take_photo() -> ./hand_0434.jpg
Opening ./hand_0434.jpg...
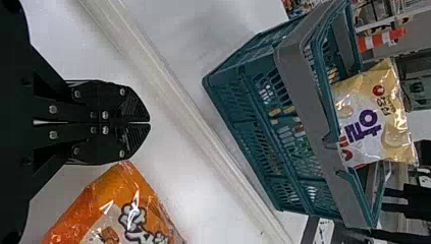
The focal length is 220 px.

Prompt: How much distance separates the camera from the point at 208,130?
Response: Around 27.6 cm

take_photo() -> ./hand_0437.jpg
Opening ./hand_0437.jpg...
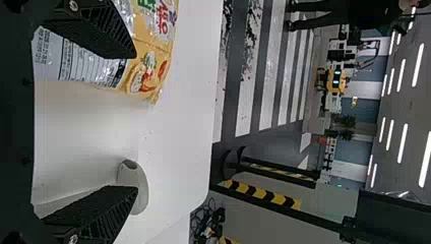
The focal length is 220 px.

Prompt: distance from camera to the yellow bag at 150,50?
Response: Around 28.5 cm

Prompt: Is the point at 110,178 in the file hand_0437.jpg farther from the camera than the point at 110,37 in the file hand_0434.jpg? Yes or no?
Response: Yes

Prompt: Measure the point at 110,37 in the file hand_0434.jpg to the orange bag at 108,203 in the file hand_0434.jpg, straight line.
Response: Around 17.2 cm

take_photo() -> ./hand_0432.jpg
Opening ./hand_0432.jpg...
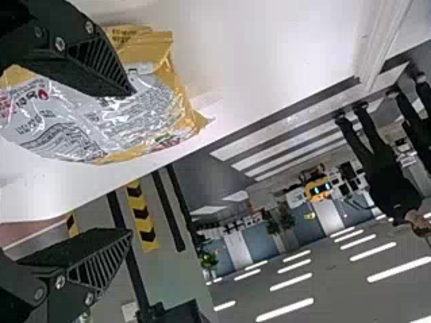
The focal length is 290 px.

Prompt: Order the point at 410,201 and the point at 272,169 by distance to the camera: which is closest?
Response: The point at 410,201

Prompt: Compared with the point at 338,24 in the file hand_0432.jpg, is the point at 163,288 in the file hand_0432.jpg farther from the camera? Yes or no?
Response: Yes

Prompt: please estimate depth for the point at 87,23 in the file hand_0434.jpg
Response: Around 22.8 cm

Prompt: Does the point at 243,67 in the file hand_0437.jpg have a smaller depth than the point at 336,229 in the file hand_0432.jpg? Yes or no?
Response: Yes

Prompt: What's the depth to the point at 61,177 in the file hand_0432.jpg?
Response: Around 52.7 cm

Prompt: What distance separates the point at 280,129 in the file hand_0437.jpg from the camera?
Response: Around 412.9 cm

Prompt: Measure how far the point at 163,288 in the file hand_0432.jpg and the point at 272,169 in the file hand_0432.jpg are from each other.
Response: Around 370.7 cm

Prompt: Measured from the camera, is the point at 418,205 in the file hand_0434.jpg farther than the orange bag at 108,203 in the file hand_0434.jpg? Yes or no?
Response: Yes

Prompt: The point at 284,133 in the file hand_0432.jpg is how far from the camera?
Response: Around 356.5 cm

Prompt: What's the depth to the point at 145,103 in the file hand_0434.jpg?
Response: Around 26.3 cm

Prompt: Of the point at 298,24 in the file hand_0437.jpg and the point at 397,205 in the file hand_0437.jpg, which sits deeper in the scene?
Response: The point at 298,24 in the file hand_0437.jpg

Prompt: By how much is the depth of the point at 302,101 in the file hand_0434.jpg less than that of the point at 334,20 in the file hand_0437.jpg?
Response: 300.4 cm

